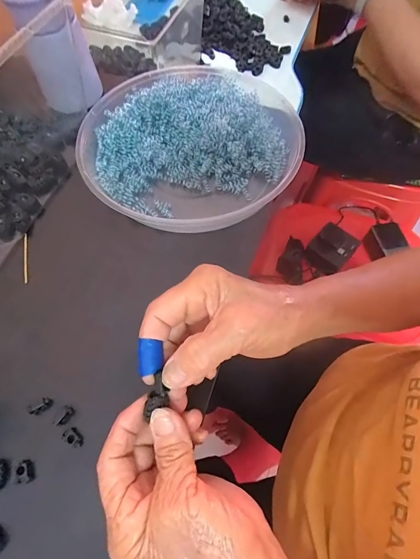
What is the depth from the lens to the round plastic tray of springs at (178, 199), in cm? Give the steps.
Edge pixels: (74, 149), (305, 149)
Real size across the view ≈ 25.7 cm
Apparent size = 305 - 74 = 231 px
Focal length ≈ 340 px
Depth = focal length · real size / apparent size = 340 · 25.7 / 231 = 37.8 cm
